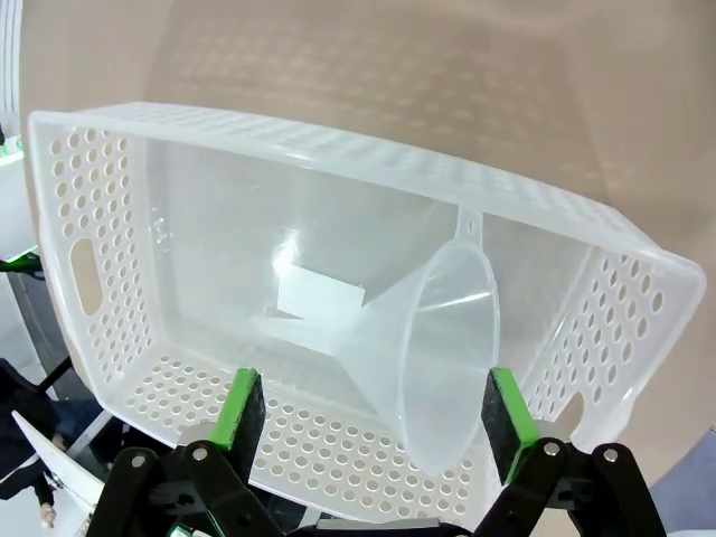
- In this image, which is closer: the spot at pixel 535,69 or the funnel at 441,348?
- the spot at pixel 535,69
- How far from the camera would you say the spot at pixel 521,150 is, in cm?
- roughly 16.5 cm
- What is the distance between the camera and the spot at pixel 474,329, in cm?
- roughly 21.6 cm
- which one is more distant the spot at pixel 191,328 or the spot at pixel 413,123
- the spot at pixel 191,328
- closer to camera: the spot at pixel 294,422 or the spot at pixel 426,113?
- the spot at pixel 426,113
